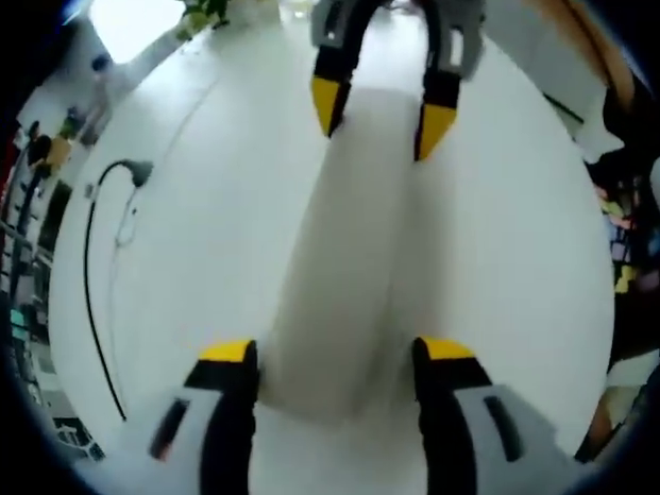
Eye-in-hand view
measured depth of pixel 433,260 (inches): 5.1
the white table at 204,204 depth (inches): 6.5
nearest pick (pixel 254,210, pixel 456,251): pixel 456,251
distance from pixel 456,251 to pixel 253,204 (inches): 5.8
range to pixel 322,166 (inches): 6.2
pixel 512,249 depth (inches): 4.9
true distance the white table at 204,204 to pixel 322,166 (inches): 4.1
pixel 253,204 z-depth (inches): 6.2
